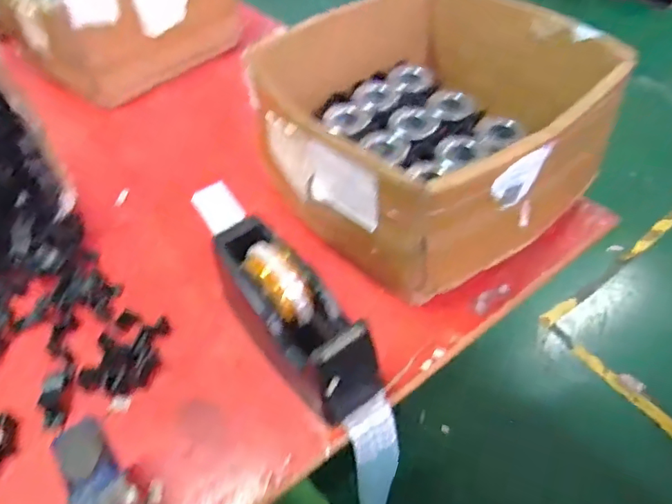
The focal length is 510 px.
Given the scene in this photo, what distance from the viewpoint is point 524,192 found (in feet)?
1.578

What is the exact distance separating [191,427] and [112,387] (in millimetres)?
89

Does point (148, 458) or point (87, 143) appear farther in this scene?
point (87, 143)

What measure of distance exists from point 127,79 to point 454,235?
0.660 m

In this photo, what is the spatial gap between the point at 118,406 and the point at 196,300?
0.145 meters

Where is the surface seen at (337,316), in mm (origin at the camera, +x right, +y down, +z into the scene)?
(1, 60, 474)

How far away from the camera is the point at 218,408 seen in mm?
493

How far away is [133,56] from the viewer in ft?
2.752

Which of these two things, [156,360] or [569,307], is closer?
[156,360]

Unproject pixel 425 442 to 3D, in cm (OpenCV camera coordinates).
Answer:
(21.7, 46.1, 123.5)

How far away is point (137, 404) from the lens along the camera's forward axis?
49.8 cm

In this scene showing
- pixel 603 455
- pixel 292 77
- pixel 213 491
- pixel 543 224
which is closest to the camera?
pixel 213 491

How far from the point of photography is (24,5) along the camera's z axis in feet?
2.587

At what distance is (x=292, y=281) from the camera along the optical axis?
0.459 m

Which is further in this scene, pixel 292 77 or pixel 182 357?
pixel 292 77

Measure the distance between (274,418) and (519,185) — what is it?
1.046 ft

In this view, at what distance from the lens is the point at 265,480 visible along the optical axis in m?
0.443

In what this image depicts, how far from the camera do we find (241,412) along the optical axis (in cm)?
48.9

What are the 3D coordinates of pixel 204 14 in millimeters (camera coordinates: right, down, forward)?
(-231, -418, 883)

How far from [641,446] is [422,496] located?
58.2 centimetres

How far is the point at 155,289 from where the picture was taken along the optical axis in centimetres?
60.2

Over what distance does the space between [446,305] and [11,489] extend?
443mm

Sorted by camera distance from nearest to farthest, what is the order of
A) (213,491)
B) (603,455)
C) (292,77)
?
(213,491)
(292,77)
(603,455)
